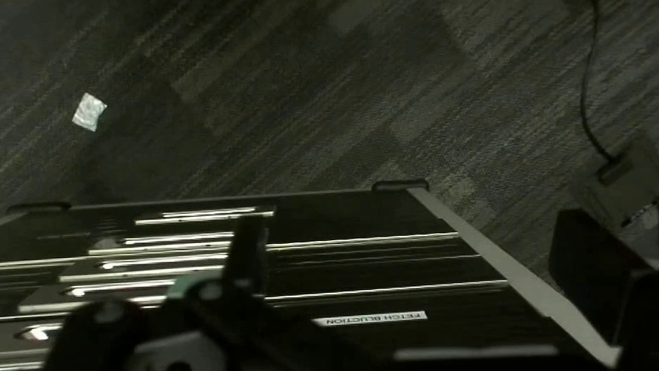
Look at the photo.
> If I drew a straight line from the surface at [543, 44] to the surface at [348, 10], how long would it be? No need to be exact.
around 47 cm
> If I drew a straight line from the surface at [321, 343] to the surface at [652, 187], how long would it be? No need to be exact.
around 161 cm
> If I drew a straight line from the surface at [351, 104] to the surface at [99, 82], how long would it be? No need to be exact.
around 57 cm
> Can you tell how far the surface at [486, 102] is from the camera? No need to be exact.
around 126 cm
> Tell which is farther away: the surface at [99, 82] or the surface at [652, 187].
the surface at [652, 187]
> Where along the depth axis is the surface at [351, 104], counting from the camera? No need to be exact.
around 123 cm
